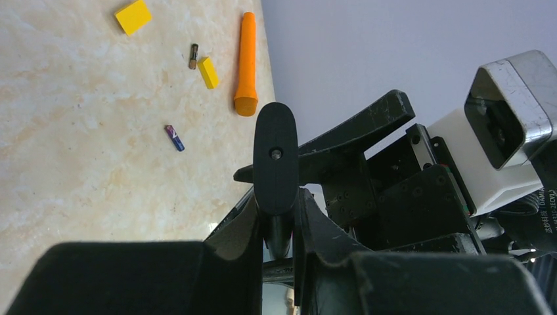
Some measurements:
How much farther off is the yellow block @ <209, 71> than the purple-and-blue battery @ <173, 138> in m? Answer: Measured from the camera, the yellow block @ <209, 71> sits behind the purple-and-blue battery @ <173, 138> by 0.077m.
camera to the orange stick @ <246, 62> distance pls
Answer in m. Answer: Along the camera's viewing axis, the orange stick @ <246, 62> is 0.598m out.
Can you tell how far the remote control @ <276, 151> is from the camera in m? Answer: The scene depth at the remote control @ <276, 151> is 0.097m.
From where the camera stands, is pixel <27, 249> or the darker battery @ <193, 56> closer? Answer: Of pixel <27, 249> and the darker battery @ <193, 56>, the camera is closer to pixel <27, 249>.
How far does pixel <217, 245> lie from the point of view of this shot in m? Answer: The picture puts pixel <217, 245> at a depth of 0.082m.
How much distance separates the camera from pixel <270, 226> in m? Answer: The distance between the lens and pixel <270, 226> is 0.101m.
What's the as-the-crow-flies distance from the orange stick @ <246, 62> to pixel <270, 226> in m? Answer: The distance from the orange stick @ <246, 62> to pixel <270, 226> is 0.549m.
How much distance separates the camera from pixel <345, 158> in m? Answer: The distance between the lens and pixel <345, 158> is 0.199m.
